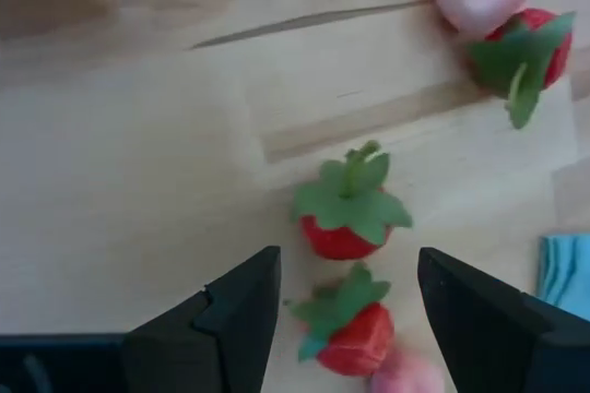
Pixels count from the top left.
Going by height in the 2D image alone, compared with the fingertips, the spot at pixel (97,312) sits lower.
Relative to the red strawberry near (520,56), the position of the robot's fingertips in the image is lower.
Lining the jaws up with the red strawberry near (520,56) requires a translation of 6.5 cm right and 6.1 cm up.
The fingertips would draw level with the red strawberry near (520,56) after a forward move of 4.4 cm.
